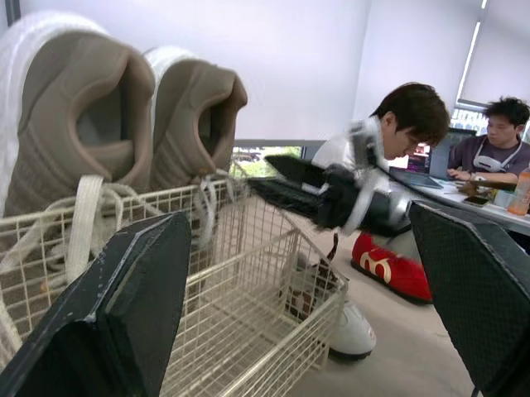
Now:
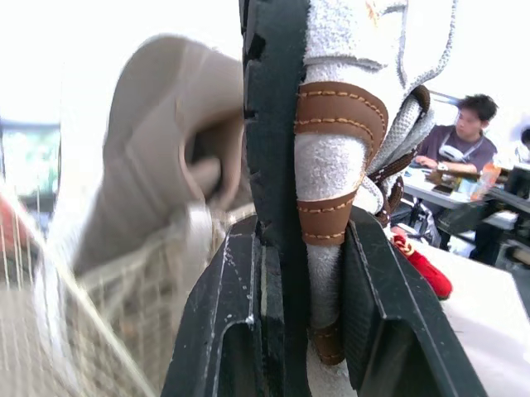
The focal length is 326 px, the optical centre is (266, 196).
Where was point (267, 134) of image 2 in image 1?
moved
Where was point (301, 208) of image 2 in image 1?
moved
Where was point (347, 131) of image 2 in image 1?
moved
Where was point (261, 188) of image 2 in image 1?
moved
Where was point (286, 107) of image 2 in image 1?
moved
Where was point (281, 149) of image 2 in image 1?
moved
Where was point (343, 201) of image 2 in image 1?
moved
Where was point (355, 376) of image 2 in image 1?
on the gripper
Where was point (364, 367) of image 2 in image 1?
on the gripper
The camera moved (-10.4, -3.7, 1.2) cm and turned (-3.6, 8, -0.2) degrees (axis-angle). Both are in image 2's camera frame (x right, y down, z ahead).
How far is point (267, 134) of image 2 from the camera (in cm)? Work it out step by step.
Same point in image 1: it moved, so can't triangulate
Depth by eye: about 6.5 cm
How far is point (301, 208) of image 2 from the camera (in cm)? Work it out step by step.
Same point in image 1: it moved, so can't triangulate
Depth by eye: about 6.8 cm
